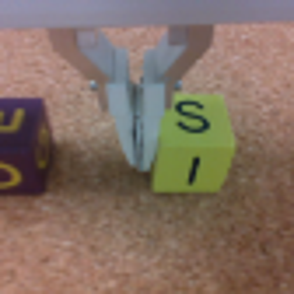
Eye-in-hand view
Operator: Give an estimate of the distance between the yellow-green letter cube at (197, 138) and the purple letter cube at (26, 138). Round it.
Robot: 0.07m.
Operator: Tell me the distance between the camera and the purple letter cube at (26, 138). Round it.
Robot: 0.16m.
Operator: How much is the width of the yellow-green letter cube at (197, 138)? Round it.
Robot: 0.03m.
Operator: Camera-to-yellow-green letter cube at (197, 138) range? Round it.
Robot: 0.15m.
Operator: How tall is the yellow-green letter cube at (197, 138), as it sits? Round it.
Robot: 0.04m.
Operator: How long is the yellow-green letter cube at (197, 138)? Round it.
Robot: 0.04m.
